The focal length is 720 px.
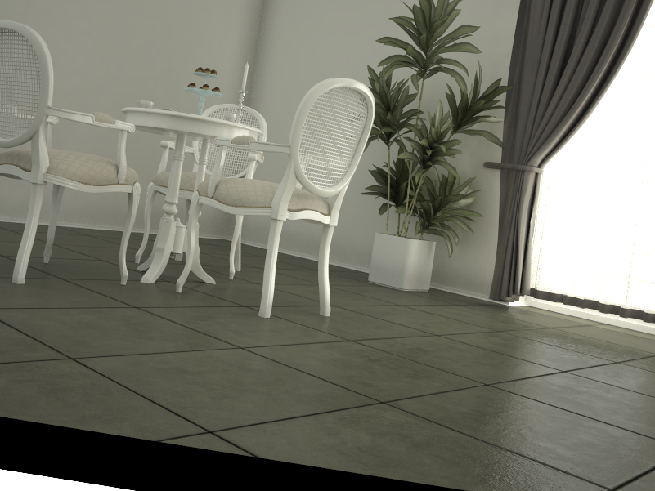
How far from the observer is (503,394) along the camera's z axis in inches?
94.3

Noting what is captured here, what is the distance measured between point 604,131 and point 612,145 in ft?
0.37

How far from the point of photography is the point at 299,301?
146 inches

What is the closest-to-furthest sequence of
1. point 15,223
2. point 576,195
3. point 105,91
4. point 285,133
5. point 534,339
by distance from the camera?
1. point 534,339
2. point 576,195
3. point 15,223
4. point 105,91
5. point 285,133

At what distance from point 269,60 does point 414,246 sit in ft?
9.18

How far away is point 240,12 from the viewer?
6.72 meters

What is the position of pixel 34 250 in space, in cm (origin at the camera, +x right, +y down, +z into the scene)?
(-164, 3, 401)

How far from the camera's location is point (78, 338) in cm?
219

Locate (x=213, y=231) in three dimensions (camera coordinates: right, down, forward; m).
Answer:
(-1.10, -0.13, 6.92)

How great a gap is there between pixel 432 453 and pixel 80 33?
493cm

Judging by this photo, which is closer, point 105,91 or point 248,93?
point 105,91

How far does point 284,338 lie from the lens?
2704 millimetres

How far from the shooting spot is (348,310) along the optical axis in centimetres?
365

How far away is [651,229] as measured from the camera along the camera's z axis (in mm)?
4512

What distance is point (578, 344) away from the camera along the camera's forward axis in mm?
3785

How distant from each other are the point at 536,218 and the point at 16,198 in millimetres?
3814

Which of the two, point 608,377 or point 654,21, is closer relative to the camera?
point 608,377

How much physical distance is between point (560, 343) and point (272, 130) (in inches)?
149

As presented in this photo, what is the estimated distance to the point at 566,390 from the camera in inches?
103

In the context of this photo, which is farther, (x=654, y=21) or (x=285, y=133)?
(x=285, y=133)

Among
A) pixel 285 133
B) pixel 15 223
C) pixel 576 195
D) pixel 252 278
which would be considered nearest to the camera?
pixel 252 278

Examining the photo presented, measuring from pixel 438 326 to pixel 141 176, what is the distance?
3507 mm

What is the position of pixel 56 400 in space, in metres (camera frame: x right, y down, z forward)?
(-0.60, 0.34, 1.61)
